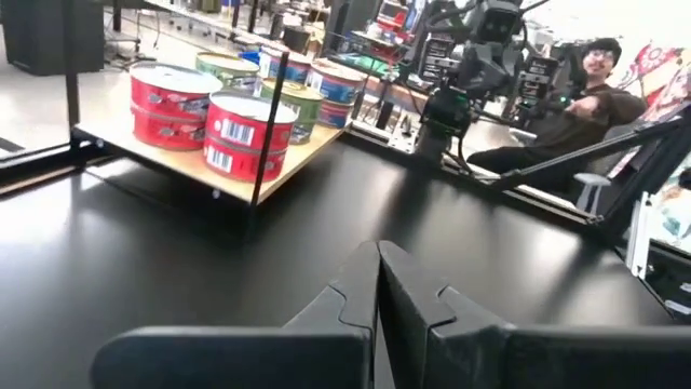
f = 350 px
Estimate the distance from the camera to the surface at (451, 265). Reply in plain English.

Looks like 40.4 cm.

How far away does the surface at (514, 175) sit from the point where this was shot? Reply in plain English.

63.8 cm or so.

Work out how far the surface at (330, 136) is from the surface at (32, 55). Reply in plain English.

Around 307.7 cm.

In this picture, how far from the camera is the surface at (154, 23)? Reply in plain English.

Looks like 396.1 cm.

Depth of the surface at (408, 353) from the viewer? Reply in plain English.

Its depth is about 7.2 cm.

